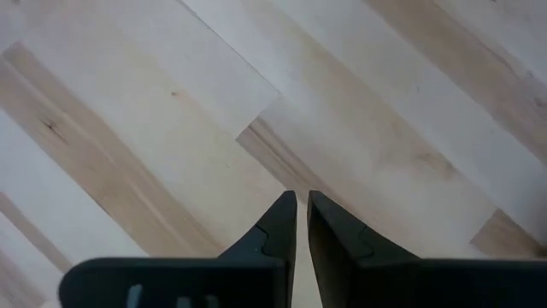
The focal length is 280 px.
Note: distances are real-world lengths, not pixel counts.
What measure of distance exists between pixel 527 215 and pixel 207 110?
22.5 cm

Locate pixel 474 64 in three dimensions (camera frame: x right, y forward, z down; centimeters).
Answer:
(13.8, 19.3, -6.3)

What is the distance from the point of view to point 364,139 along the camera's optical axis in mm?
186

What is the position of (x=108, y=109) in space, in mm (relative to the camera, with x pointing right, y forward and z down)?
(-112, 183, -30)

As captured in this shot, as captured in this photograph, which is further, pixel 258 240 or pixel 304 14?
pixel 304 14

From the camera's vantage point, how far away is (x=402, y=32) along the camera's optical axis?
194mm

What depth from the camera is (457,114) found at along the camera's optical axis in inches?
7.44

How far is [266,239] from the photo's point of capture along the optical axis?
67 millimetres

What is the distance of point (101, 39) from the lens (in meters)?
0.187

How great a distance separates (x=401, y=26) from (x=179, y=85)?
0.158m

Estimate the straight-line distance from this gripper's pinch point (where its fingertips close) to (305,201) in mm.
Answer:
73

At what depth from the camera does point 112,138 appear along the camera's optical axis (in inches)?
7.12

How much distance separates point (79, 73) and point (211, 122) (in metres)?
0.095

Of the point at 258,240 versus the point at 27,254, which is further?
the point at 27,254

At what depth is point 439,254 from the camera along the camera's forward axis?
0.181m

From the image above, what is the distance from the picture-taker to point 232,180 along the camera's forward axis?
18.1cm

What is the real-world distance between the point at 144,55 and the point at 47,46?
0.065 meters

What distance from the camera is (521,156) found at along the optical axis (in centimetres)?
18.7

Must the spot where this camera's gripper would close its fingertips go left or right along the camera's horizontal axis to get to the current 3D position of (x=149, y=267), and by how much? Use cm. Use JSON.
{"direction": "left", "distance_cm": 2.6}

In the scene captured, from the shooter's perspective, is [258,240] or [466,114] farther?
[466,114]

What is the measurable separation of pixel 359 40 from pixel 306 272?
0.522ft

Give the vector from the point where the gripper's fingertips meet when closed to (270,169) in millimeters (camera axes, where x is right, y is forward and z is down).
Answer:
(-15, 73, -9)

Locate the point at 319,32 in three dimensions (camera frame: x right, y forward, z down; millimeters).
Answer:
(29, 192, -84)

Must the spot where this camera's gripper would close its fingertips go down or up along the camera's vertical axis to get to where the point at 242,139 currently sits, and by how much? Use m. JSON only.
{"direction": "up", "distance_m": 0.028}

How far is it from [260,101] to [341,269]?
0.440 feet
